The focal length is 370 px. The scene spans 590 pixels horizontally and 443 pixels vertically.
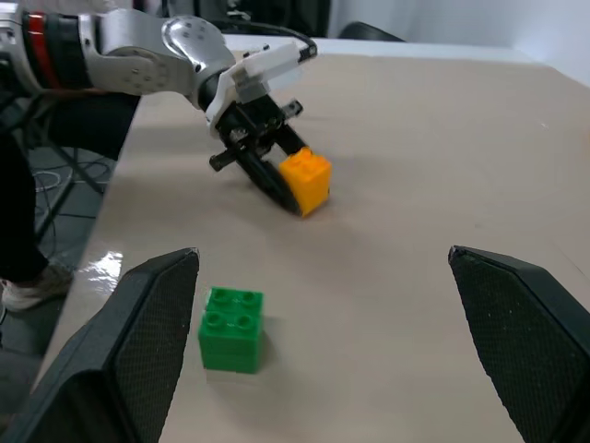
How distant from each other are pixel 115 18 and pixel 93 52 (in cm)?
3.2

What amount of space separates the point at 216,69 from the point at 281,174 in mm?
104

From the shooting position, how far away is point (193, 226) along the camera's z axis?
0.292 meters

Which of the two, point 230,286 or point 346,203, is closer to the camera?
point 230,286

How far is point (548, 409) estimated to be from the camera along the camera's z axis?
0.065 meters

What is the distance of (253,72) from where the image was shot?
0.842 ft

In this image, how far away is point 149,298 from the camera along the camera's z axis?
0.225 ft

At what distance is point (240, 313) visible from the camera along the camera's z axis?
189 millimetres

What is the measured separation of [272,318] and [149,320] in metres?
0.171

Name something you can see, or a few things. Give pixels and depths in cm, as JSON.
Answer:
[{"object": "green brick", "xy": [230, 329], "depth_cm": 18.3}]

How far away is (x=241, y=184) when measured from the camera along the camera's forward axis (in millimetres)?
339

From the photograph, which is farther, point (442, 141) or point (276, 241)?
point (442, 141)

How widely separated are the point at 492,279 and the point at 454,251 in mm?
19

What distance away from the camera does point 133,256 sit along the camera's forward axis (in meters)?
0.265

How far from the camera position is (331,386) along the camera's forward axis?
20.3cm

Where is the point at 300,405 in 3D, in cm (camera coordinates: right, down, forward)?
(0.3, 9.8, 19.4)

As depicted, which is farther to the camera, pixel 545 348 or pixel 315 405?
pixel 315 405

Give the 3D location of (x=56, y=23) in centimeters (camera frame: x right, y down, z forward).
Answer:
(-18.1, -15.1, 27.2)
